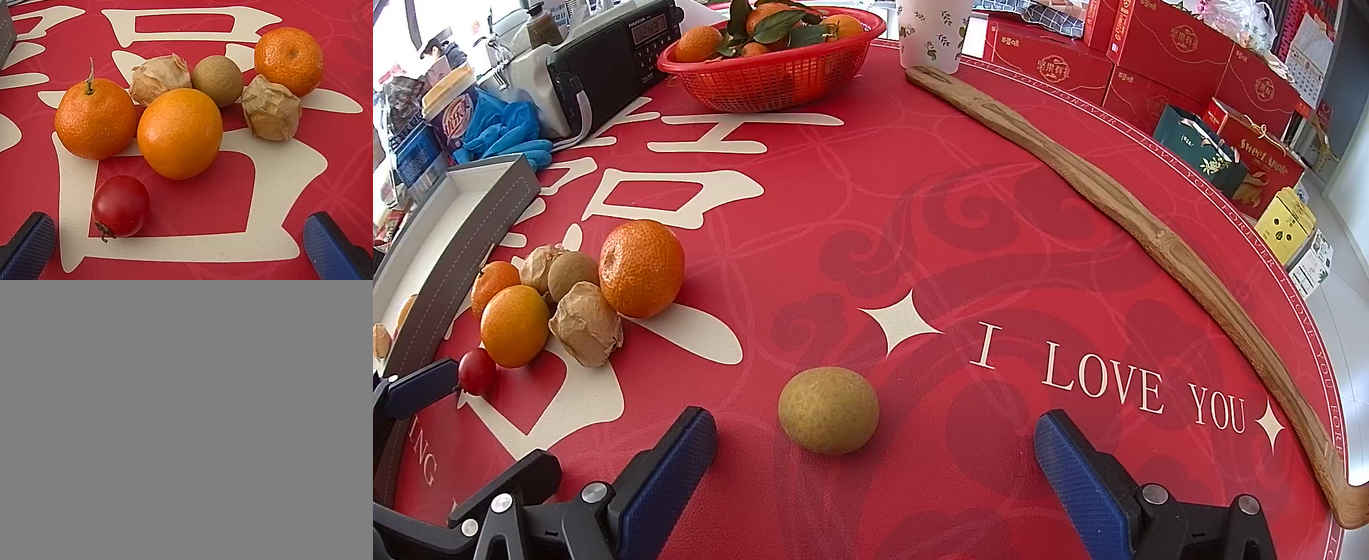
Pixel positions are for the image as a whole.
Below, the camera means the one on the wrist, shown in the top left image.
### Width of the cherry tomato at (120, 206) please. (Unit: centimetres) Format: JSON
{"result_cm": 2.2}

### i need the depth for the tangerine at (289, 61)
(Unit: centimetres) Format: JSON
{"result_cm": 13.1}

### how far between the brown round fruit at (217, 81) and the tangerine at (289, 61)
(Unit: centimetres) Format: JSON
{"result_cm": 3.7}

### Depth-wise, which is further back, the brown round fruit at (217, 81) or the cherry tomato at (120, 206)? Format: JSON
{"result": "brown round fruit"}

